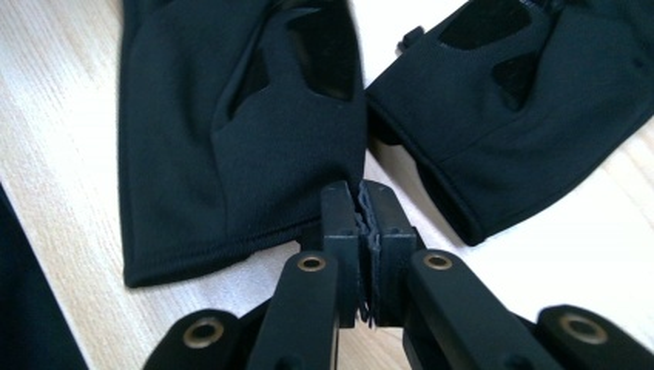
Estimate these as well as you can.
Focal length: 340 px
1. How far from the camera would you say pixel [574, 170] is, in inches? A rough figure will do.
About 6 in
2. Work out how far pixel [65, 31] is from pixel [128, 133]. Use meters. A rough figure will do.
About 0.08 m
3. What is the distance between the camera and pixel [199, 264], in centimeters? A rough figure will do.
About 12 cm
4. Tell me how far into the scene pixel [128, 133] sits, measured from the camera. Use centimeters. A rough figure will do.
About 14 cm
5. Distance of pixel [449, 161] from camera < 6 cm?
No
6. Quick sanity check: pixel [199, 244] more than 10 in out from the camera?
No
